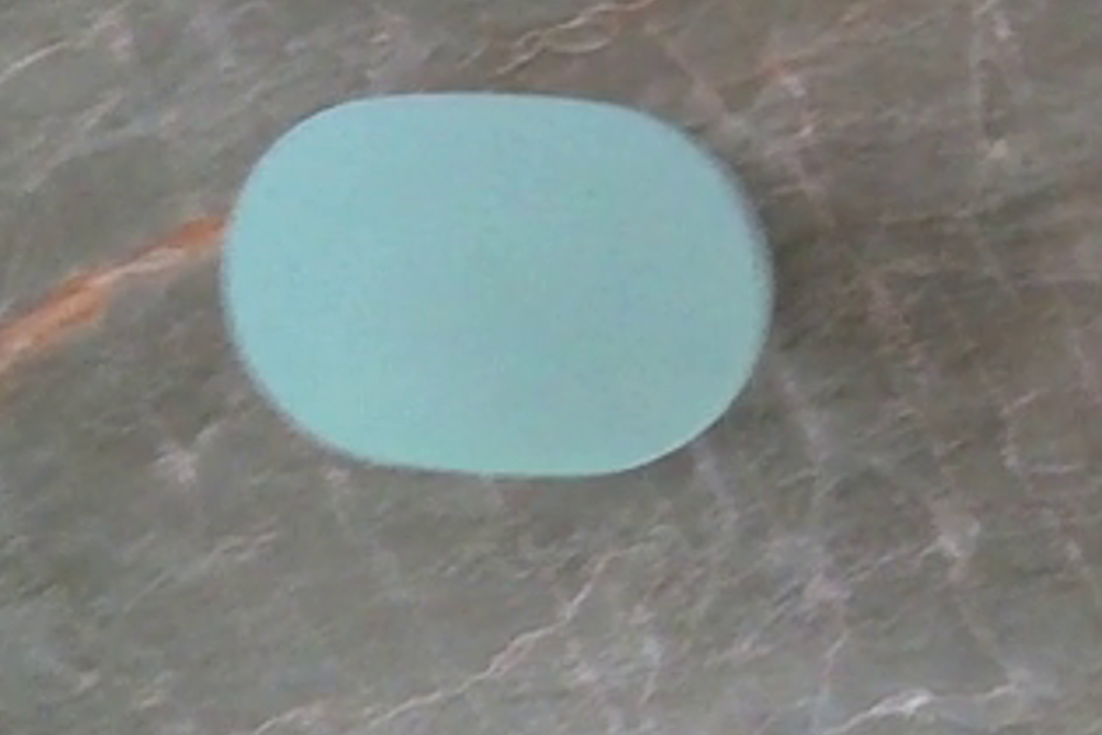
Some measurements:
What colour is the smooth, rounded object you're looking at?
Light teal

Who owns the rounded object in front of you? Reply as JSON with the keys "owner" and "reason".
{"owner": null, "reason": "I can't tell who owns the object from a photo."}

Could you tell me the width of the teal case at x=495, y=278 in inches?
1.6 in

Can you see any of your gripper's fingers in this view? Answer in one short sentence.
No, none of my gripper's fingers are in view.

